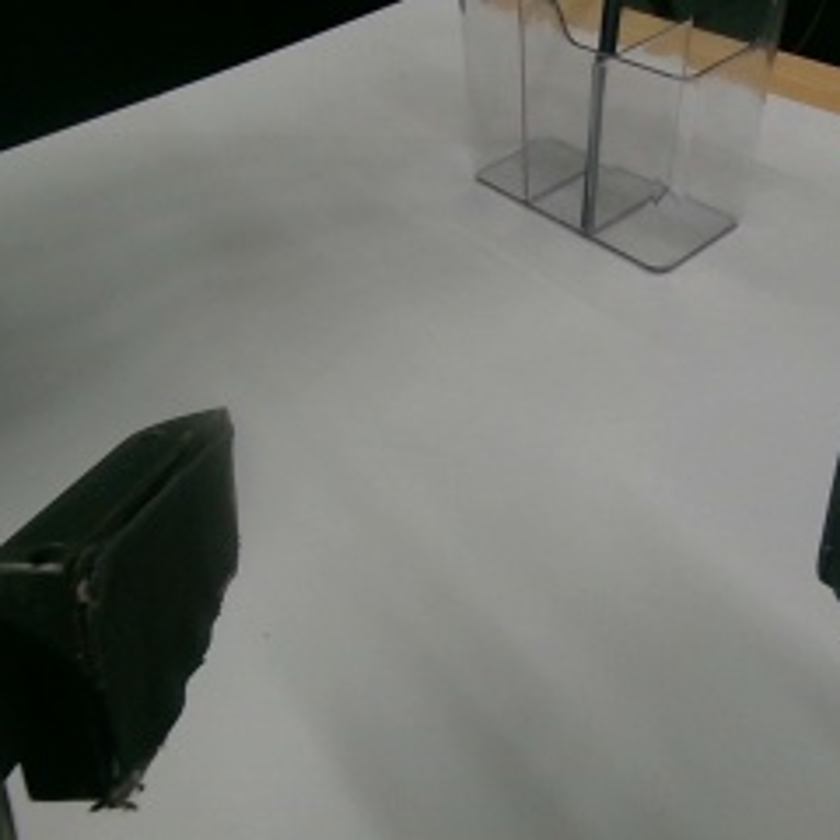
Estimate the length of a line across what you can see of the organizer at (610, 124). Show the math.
True size ≈ 13.1 cm
Edge pixels: (474, 136), (754, 136)
Size in the image = 754 − 474 = 280 px
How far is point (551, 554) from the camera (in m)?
0.24
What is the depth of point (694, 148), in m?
0.30
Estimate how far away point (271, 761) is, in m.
0.20
